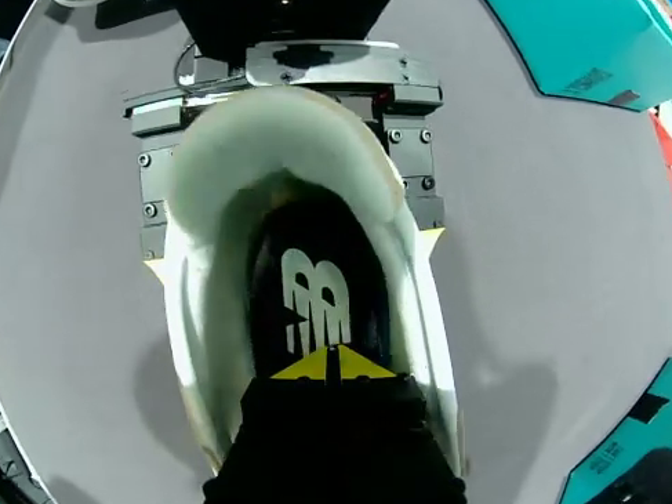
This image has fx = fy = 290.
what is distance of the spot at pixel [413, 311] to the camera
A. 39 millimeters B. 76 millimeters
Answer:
B.
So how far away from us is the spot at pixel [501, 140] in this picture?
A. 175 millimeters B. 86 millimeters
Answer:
A.
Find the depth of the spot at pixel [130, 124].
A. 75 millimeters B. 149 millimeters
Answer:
B.
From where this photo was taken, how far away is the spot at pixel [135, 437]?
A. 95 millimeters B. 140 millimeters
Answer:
B.
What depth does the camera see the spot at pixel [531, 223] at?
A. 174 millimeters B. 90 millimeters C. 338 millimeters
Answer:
A.
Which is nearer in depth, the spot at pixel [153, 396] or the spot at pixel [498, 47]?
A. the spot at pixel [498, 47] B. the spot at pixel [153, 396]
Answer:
B.
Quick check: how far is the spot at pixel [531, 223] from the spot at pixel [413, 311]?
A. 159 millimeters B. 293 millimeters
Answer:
A.
